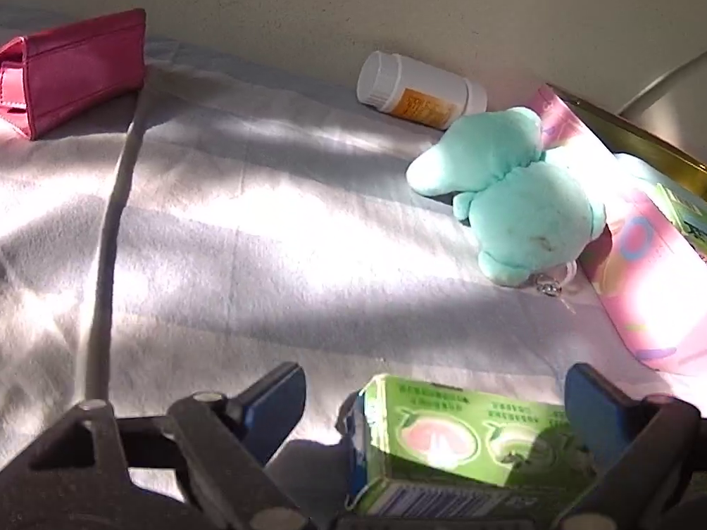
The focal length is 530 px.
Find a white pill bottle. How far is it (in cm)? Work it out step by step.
Pixel: (421, 89)
Edge pixels: (413, 122), (430, 65)
Size in the image = √((430 - 413)² + (122 - 65)²) = 59 px
True size ≈ 5.0 cm
Depth = focal length · true size / size in the image = 530 · 5.0 / 59 = 44.9 cm
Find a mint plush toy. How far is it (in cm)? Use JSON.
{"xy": [509, 190], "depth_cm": 28.6}
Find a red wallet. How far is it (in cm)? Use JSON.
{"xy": [63, 72], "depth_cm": 21.1}
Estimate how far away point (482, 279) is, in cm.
28.8
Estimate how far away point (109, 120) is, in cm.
24.7
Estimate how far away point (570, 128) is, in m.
0.41
